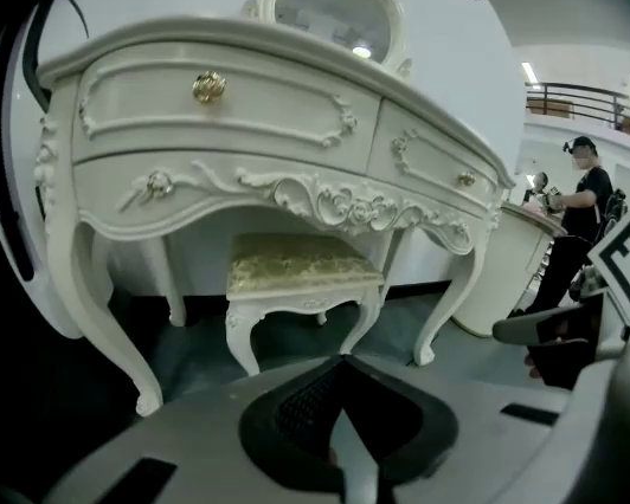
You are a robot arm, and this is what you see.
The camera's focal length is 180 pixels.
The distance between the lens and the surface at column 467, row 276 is 42.9 cm.
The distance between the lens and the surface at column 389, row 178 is 24.7 cm.
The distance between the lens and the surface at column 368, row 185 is 24.3 cm.
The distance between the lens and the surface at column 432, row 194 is 27.1 cm.
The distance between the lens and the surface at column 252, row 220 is 61.7 cm.
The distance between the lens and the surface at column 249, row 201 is 20.3 cm.
